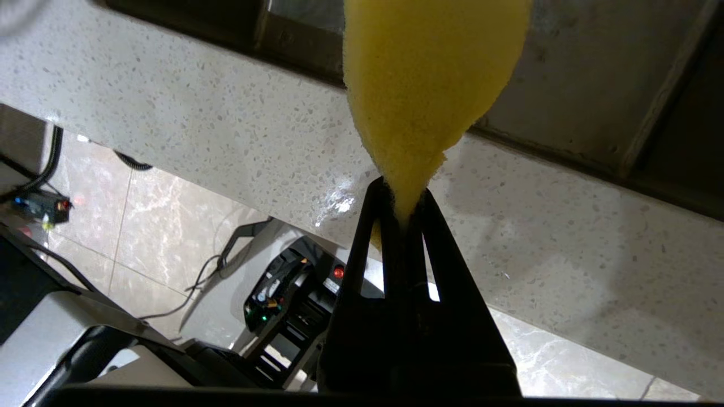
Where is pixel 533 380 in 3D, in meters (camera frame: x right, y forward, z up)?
(0.536, 1.159, -0.552)

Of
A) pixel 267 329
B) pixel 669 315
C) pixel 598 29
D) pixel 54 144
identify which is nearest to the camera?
pixel 669 315

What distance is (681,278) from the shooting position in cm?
22.1

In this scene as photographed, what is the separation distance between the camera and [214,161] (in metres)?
0.276

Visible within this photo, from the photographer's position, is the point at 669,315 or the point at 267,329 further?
the point at 267,329

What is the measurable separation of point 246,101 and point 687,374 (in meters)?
0.342

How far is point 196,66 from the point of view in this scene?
26.5 centimetres

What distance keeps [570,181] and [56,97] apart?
39.5 cm

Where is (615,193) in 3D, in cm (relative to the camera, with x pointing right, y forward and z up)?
(15.3, 22.1, 0.9)

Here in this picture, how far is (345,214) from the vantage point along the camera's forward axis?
0.260m

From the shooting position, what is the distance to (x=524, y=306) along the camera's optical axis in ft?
0.800

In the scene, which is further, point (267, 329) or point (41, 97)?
point (267, 329)

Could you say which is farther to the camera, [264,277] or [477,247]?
[264,277]

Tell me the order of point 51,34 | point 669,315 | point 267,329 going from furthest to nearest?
point 267,329 → point 51,34 → point 669,315

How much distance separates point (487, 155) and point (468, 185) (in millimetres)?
22

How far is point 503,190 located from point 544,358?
44.79 inches

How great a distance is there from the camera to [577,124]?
0.399 m

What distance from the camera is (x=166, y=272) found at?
1391 millimetres

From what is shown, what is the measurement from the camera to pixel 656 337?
22.9 centimetres

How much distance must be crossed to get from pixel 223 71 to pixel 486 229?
21.6cm

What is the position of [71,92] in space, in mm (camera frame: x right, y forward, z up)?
(-239, 292, 94)

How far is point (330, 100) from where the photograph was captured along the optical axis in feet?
0.815

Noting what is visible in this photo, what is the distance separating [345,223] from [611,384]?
1274mm
